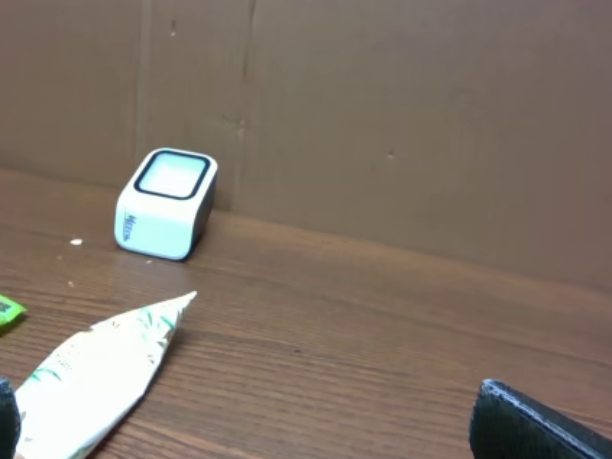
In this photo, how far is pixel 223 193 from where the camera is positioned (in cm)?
65.2

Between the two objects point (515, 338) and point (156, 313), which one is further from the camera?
point (515, 338)

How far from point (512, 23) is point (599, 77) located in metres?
0.111

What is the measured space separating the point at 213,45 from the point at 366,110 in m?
0.209

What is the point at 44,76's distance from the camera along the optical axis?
2.038 ft

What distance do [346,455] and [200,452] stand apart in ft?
0.319

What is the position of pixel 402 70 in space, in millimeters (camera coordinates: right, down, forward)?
(111, -187, 572)

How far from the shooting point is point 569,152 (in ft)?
1.925

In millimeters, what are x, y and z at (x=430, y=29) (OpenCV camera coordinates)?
(138, -226, 554)

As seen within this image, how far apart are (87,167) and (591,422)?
654 millimetres

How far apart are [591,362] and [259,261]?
339 millimetres

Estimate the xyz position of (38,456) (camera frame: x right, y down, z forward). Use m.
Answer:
(-0.138, 0.118, 0.225)

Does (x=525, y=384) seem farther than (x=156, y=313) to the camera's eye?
Yes

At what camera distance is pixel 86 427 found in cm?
25.8

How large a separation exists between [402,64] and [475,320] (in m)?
0.300

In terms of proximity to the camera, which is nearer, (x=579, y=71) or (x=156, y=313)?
(x=156, y=313)

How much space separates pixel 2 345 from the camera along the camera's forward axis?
1.108 feet

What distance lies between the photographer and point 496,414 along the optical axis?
91mm

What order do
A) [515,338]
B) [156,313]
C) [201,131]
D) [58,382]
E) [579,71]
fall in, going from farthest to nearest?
[201,131]
[579,71]
[515,338]
[156,313]
[58,382]

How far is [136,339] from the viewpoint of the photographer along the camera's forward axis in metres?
0.326

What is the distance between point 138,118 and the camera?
0.627 metres

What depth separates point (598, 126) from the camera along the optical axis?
574mm

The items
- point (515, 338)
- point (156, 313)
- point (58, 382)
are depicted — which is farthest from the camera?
point (515, 338)
